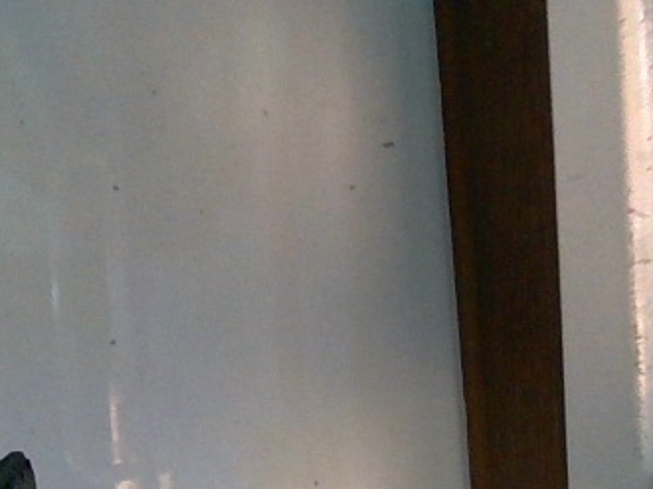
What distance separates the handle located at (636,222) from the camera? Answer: About 110 mm.
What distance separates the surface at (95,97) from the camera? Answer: About 245 mm.
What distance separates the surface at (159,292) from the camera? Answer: About 246 mm.
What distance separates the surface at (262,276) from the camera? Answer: About 264 mm.
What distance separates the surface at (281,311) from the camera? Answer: About 266 mm.
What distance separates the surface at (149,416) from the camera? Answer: About 239 mm.
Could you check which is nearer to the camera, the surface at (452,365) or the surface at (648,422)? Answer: The surface at (648,422).
